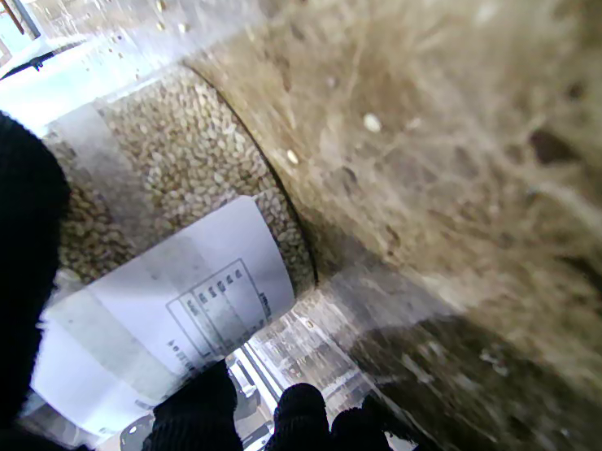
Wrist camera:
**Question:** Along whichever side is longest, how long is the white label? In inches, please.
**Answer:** close to 2.3 inches

